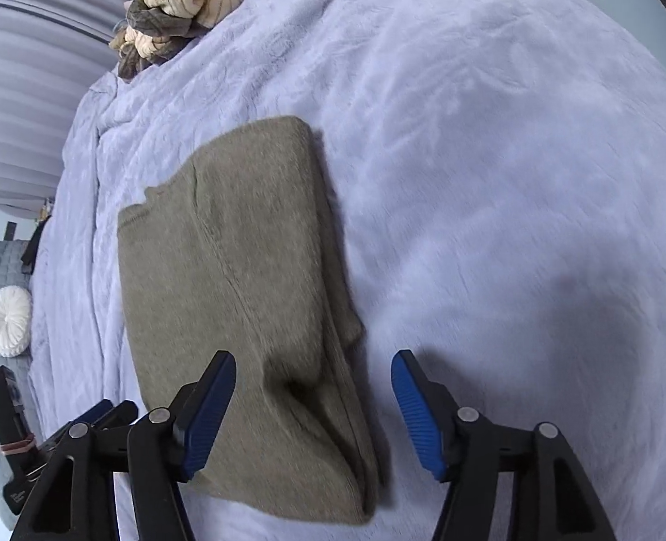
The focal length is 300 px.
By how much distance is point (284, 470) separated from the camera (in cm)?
15.0

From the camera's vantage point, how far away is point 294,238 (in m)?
0.165

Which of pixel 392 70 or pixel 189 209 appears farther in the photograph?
pixel 189 209

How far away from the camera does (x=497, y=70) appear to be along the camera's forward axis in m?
0.124

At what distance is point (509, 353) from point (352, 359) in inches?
3.28

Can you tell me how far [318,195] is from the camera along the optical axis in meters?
0.172

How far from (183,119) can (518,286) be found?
39.1 centimetres

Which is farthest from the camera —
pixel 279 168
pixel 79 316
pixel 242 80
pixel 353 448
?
pixel 79 316

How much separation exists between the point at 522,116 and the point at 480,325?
0.362ft

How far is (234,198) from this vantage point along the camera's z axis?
0.189m

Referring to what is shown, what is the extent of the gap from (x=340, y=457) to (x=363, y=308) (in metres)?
0.083

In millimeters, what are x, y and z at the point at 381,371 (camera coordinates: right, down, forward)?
(26, 53, 151)

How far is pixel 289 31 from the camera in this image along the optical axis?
0.243 meters

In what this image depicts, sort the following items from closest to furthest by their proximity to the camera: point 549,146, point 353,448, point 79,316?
point 549,146 → point 353,448 → point 79,316

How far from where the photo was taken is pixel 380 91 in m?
0.173

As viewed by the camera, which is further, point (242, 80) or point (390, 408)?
point (242, 80)

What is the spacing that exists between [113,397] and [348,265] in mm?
445

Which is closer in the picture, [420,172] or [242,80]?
[420,172]

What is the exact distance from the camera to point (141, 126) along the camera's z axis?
0.390 m

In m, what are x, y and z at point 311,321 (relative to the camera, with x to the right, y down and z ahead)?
(-0.011, 0.026, 0.150)

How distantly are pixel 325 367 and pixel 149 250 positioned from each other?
210mm

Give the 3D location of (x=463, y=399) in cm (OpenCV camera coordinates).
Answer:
(6.4, 6.1, 12.4)

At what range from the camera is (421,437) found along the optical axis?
3.12 inches
